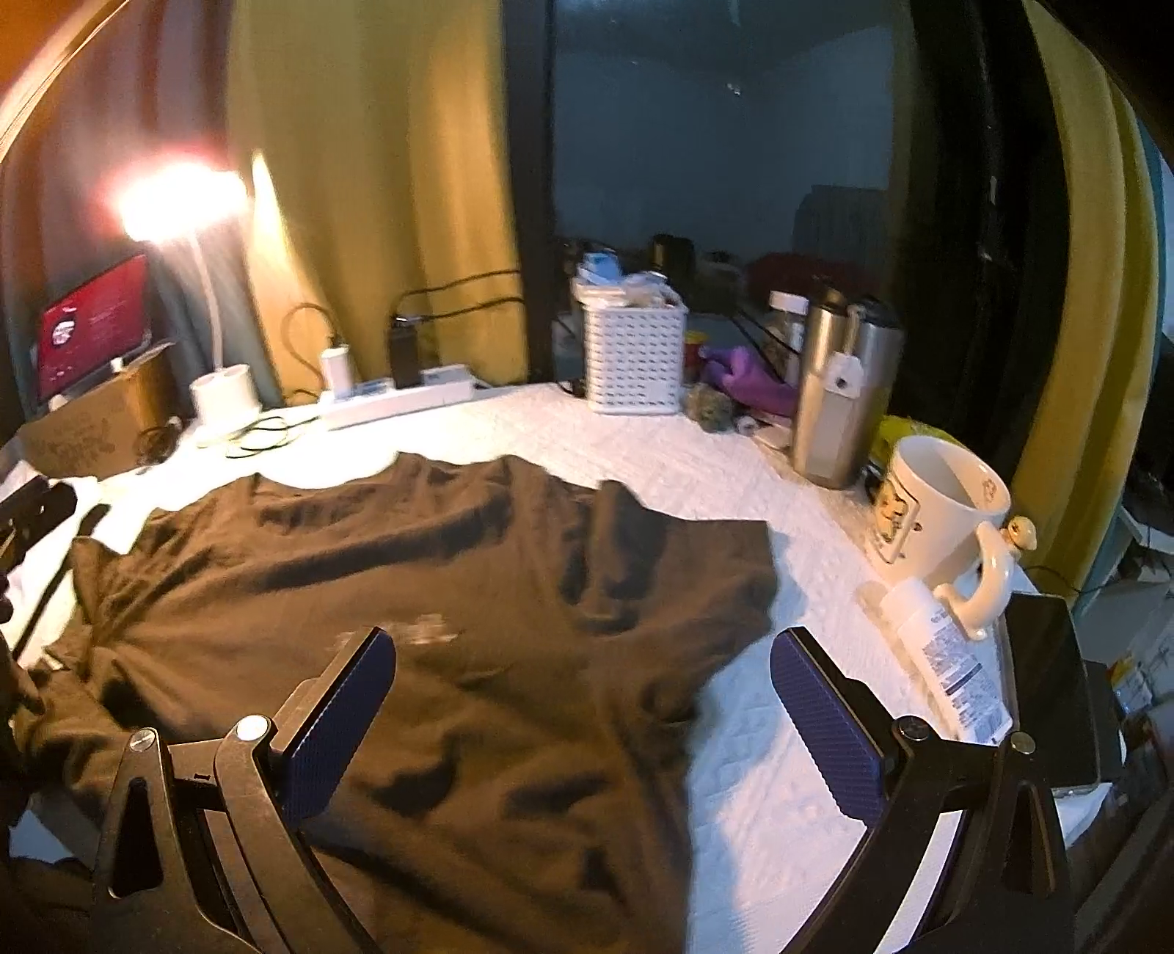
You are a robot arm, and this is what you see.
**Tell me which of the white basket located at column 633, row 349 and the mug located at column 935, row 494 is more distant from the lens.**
the white basket

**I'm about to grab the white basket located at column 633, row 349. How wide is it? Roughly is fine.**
10 centimeters

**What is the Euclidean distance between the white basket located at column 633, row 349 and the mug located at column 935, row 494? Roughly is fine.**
31 centimeters

